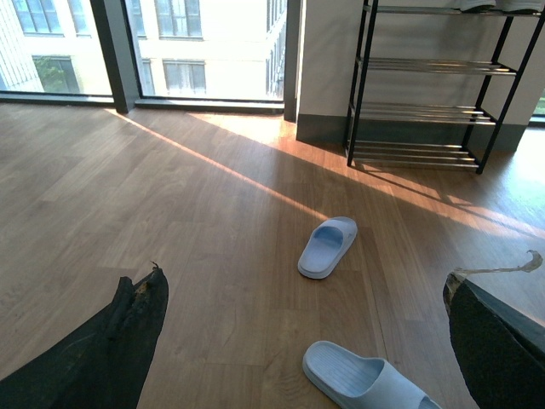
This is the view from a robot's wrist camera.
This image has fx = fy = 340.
Prompt: Give the depth of the spot at pixel (410,285) relative to the camera. No need to be exact. Spell it out.
Response: seven hundred seventy-one millimetres

Prompt: please estimate depth for the spot at pixel (53,256)
No need to be exact. Spell it out.
Response: eight hundred twenty-seven millimetres

Prompt: Between the spot at pixel (410,285) and the spot at pixel (305,302), what's the distance? No need to be exact. Spell it out.
Response: two hundred fifty-one millimetres

